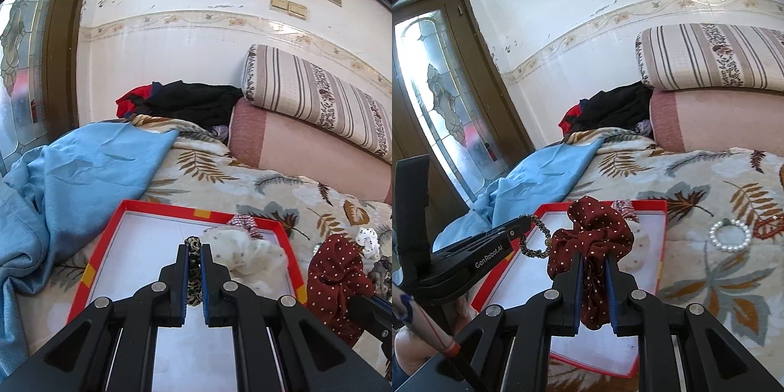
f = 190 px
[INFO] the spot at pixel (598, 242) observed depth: 4.4 inches
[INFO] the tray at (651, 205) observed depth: 12.2 inches
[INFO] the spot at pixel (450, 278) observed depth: 3.3 inches
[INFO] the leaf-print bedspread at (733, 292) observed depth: 6.1 inches
